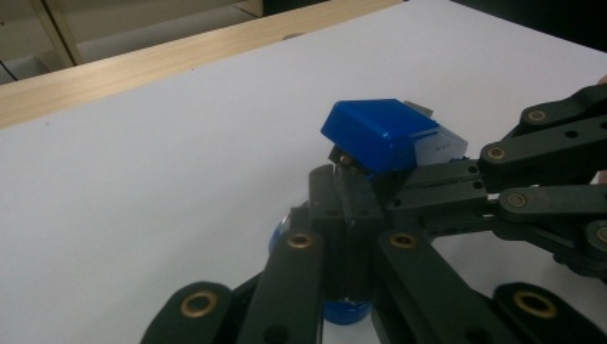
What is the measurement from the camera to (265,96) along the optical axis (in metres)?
0.246

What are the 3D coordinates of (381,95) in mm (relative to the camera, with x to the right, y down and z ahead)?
(65, -65, 261)

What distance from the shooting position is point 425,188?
10.7 cm

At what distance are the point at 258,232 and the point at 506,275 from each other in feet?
0.421

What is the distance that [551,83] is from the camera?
0.300m

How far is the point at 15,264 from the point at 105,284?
4.3 centimetres

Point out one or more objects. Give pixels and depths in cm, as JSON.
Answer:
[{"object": "raised cover", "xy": [380, 129], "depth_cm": 8.9}]

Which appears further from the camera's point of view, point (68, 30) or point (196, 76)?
point (68, 30)

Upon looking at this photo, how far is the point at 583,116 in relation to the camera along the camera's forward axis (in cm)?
10.2

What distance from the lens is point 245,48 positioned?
346mm

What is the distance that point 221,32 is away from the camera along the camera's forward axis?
36.7 centimetres

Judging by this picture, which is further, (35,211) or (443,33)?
(443,33)

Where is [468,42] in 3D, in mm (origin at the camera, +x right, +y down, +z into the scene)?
(189, -148, 353)

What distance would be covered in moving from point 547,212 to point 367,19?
1.133ft

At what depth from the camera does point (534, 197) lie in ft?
0.300

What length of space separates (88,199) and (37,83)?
17.8cm

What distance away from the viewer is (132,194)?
0.563ft

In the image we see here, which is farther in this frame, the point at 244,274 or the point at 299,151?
the point at 299,151
